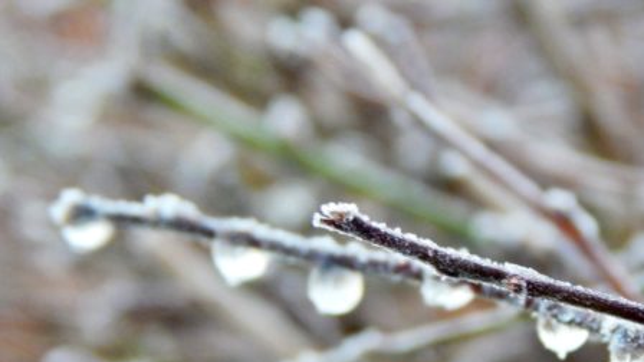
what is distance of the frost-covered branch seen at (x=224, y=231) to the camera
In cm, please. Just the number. 10.2
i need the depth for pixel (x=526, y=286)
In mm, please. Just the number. 86
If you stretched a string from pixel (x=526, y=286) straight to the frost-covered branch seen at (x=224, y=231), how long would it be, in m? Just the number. 0.025
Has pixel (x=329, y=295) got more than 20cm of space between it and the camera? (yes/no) No.
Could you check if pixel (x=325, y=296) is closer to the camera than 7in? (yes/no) Yes.
